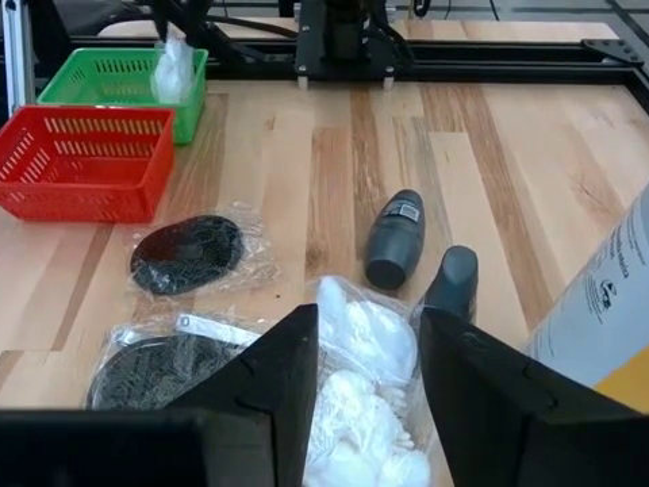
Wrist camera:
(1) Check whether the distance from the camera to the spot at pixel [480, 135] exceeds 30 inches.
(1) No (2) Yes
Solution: 1
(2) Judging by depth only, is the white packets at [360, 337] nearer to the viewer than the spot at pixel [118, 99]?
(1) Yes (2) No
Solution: 1
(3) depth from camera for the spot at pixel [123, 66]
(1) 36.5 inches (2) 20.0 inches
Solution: 2
